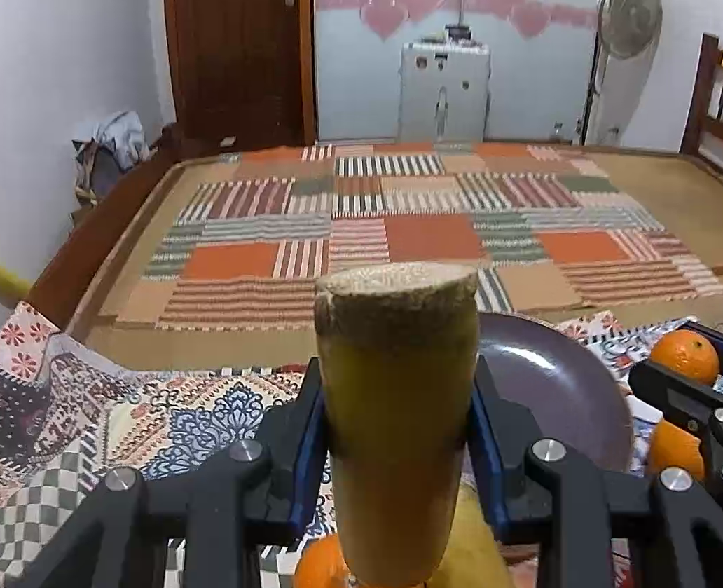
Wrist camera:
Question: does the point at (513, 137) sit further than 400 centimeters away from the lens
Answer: No.

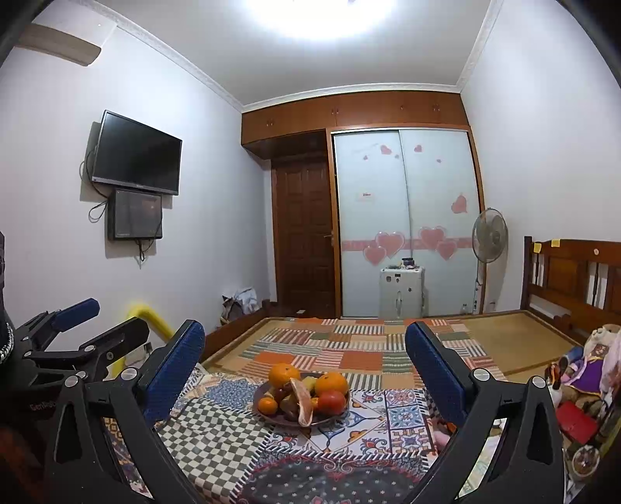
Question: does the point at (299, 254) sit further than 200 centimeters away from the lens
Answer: Yes.

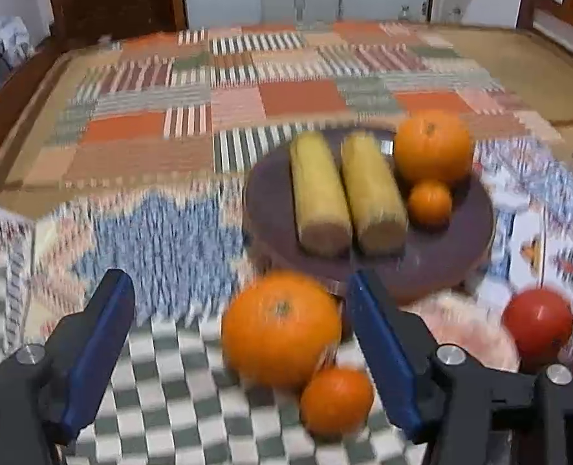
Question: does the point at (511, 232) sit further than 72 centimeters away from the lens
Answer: No.

